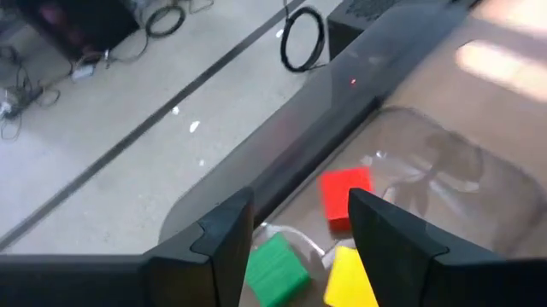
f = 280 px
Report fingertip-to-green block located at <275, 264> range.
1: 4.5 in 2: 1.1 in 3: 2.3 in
3
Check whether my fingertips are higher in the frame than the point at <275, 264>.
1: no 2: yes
2
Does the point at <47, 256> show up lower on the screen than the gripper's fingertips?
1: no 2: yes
2
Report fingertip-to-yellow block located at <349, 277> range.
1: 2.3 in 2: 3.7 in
1
